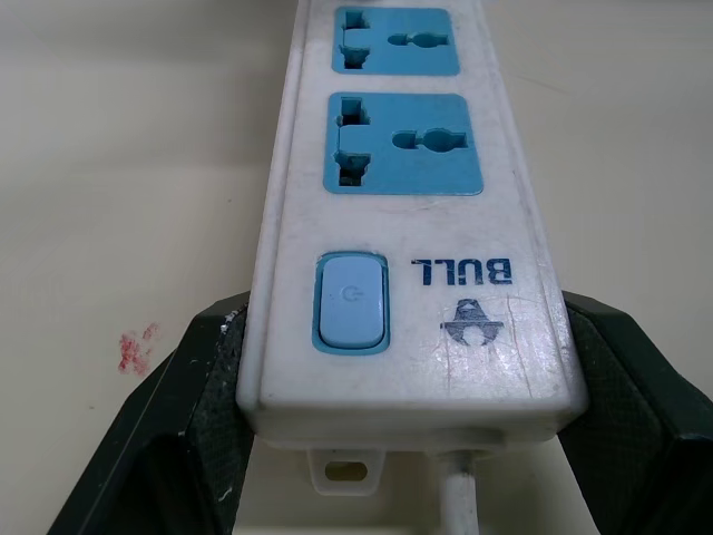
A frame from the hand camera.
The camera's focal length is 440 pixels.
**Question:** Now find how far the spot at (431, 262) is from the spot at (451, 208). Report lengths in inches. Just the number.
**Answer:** 0.5

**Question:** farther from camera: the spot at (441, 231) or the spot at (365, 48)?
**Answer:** spot at (365, 48)

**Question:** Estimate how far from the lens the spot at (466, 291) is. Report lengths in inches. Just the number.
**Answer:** 3.0

